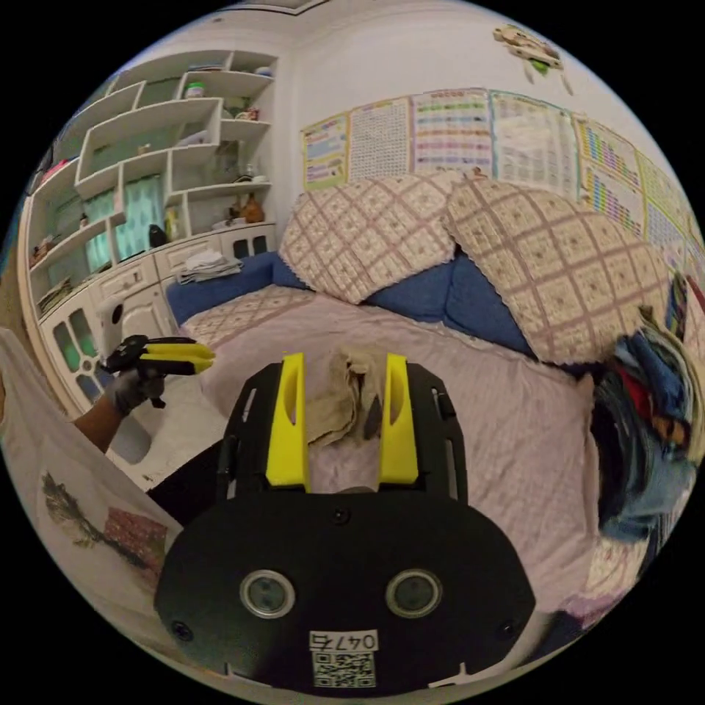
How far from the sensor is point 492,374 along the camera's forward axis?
0.526 metres

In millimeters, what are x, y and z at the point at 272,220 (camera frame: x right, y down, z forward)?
(-707, -1180, 1476)

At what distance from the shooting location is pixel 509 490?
27.0cm

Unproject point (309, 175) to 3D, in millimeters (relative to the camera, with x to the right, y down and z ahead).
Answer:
(-352, -1447, 1248)

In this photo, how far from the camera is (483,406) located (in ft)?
1.442

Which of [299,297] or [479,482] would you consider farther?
[299,297]

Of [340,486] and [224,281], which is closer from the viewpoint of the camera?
[340,486]

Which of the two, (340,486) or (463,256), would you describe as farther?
(463,256)

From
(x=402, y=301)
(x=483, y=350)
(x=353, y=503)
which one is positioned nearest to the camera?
(x=353, y=503)

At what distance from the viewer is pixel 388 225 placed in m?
0.750

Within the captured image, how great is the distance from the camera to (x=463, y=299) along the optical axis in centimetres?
67.7

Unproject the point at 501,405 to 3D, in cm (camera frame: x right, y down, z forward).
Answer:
(37.6, 12.4, 43.2)

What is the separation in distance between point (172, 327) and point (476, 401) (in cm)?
179.1

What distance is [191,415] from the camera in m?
1.173

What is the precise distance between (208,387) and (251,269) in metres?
0.867

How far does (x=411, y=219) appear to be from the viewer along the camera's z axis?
70.1 centimetres

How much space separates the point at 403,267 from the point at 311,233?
1.900ft

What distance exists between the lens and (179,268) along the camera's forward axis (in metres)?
1.055

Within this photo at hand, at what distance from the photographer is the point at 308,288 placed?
3.654ft

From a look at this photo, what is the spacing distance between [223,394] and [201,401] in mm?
1050

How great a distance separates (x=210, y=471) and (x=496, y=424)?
60.8 cm

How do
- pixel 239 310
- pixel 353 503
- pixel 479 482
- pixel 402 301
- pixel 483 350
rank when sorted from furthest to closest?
pixel 239 310 → pixel 402 301 → pixel 483 350 → pixel 479 482 → pixel 353 503

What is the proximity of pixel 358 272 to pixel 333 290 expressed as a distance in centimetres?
16.8
